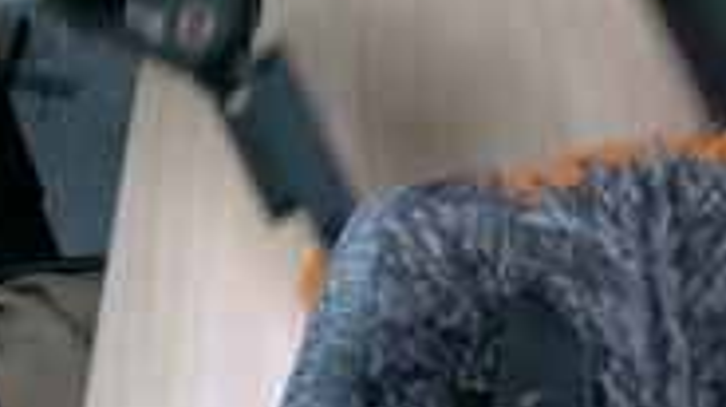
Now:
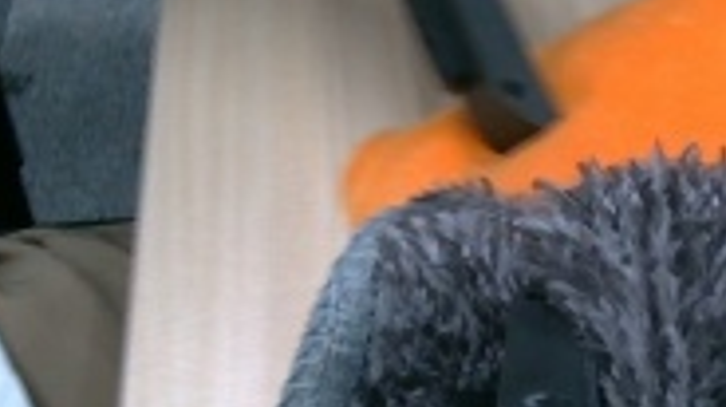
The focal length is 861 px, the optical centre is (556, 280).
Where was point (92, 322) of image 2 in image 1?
[80, 382]
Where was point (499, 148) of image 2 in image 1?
moved
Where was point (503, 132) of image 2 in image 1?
moved
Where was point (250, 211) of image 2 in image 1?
[210, 294]
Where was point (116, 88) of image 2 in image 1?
hidden
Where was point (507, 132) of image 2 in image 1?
moved
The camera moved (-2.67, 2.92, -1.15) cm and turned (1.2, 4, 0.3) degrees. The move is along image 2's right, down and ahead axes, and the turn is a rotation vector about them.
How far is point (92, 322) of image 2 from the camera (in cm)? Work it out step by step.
Match in image 1: (80, 382)
Lens distortion: small
Without the rotation = (80, 382) rotated by (-1.2, -4, -0.3) degrees = (-3, 408)
Disparity in x = -3 − 92 = -95 px
Pixels from centre = -3 − 556 = -559 px
Depth = (focal length × move right − pixels from centre × move ahead) ÷ disparity = (861 × (-2.67) − (-559) × (-1.15)) ÷ (-95) = (-2298.87 − 642.85) ÷ (-95) = -2941.72 ÷ (-95) = 31.0 cm
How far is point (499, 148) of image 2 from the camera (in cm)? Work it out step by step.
Match in image 1: it moved, so can't triangulate
Depth ≈ 15.7 cm
